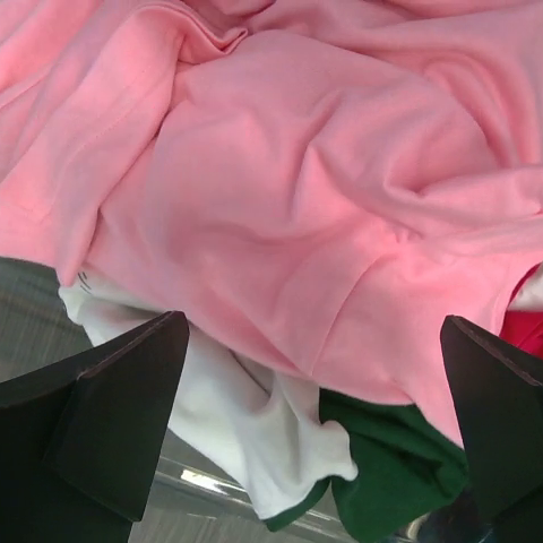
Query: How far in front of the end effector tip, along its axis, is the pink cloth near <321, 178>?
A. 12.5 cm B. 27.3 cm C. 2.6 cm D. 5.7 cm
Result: D
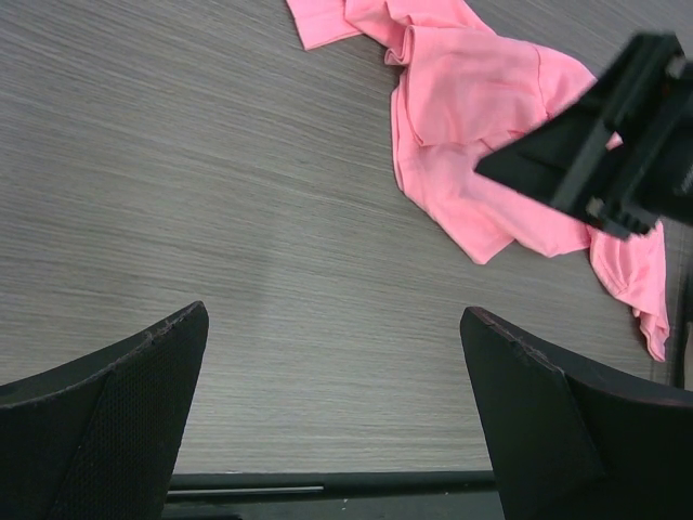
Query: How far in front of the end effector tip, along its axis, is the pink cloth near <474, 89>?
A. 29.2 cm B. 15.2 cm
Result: A
